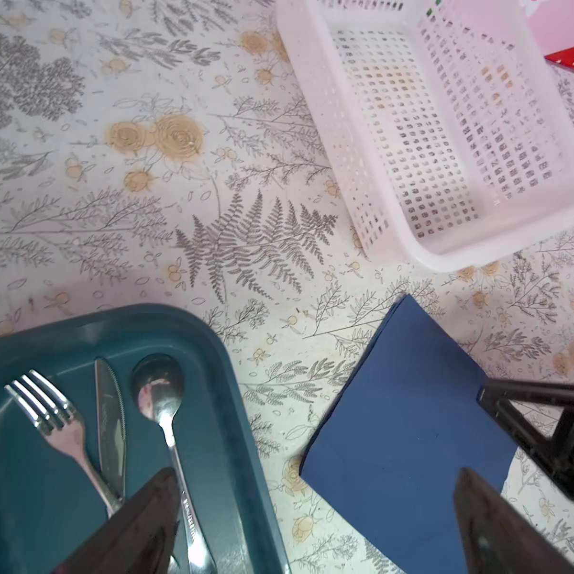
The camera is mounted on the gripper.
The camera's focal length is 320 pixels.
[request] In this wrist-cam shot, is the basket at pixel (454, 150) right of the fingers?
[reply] Yes.
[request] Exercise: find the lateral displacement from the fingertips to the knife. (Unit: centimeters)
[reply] left: 14.8
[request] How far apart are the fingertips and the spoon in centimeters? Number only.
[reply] 19.6
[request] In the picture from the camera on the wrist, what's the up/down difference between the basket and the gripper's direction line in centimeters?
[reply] up: 6.5
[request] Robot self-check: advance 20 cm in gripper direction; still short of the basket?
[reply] Yes.
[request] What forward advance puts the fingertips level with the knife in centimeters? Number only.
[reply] 11.6
